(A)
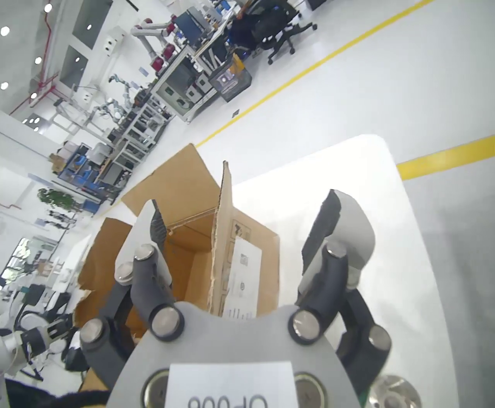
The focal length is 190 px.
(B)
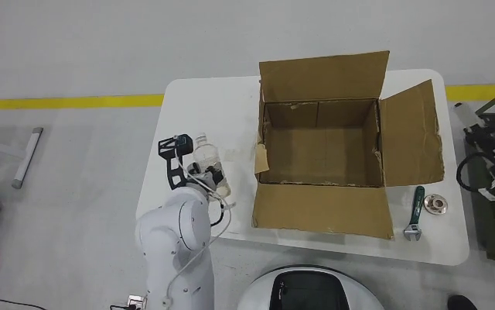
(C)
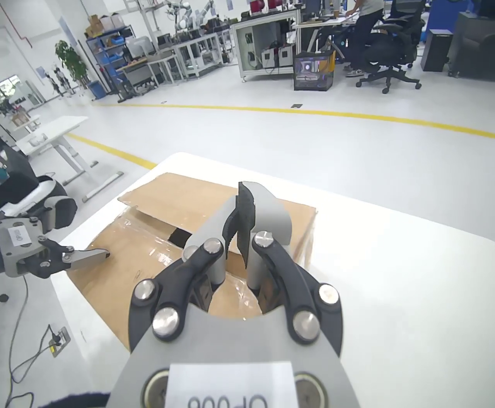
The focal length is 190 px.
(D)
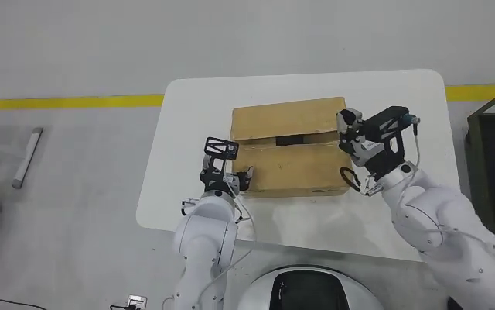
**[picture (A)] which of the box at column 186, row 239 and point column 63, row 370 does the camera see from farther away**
point column 63, row 370

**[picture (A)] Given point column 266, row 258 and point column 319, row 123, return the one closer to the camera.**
point column 266, row 258

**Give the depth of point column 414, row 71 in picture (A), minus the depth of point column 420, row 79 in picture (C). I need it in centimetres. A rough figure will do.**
-107

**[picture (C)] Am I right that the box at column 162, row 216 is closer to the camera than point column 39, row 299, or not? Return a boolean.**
True

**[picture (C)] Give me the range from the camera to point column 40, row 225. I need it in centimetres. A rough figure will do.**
26

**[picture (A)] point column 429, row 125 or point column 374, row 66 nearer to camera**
point column 429, row 125

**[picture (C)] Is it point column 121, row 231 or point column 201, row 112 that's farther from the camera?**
point column 201, row 112

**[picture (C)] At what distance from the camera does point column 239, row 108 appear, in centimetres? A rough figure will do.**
253

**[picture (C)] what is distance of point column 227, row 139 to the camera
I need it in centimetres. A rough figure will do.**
200

